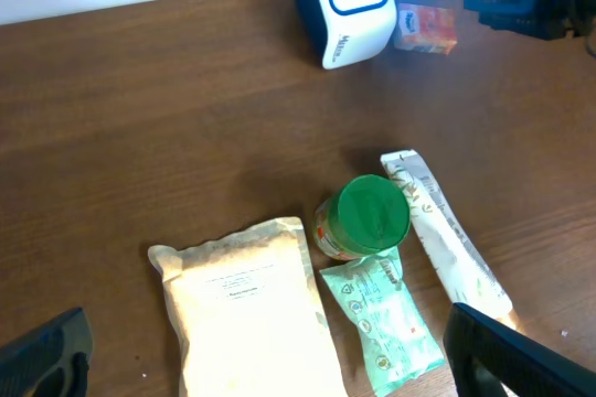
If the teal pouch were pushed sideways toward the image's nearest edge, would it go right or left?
right
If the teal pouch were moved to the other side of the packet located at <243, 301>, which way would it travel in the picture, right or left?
left
